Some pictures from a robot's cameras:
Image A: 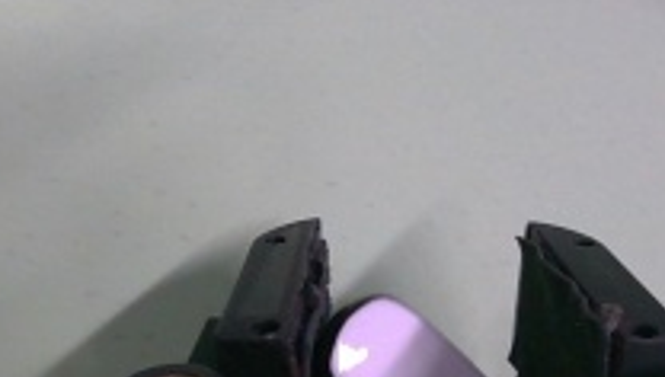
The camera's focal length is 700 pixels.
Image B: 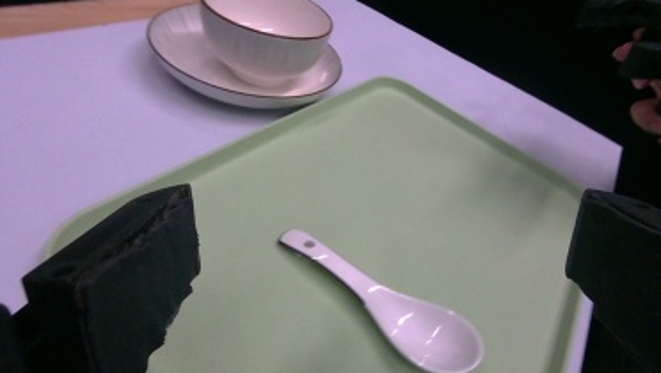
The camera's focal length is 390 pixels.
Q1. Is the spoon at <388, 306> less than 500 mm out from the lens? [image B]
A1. yes

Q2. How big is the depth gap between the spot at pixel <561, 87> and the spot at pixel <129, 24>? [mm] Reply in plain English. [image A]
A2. The gap is 45 mm.

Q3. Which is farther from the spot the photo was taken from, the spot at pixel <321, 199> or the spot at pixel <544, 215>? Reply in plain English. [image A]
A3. My answer is the spot at pixel <544, 215>.

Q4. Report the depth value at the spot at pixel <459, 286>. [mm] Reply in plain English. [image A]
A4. About 126 mm from the camera.

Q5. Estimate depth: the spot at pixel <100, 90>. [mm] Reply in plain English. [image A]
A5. Its depth is about 114 mm.

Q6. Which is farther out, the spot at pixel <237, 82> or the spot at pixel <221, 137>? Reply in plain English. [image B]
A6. My answer is the spot at pixel <237, 82>.

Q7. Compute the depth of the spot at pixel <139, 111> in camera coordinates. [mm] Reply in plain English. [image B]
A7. 312 mm.

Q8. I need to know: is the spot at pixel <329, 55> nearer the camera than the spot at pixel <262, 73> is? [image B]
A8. no

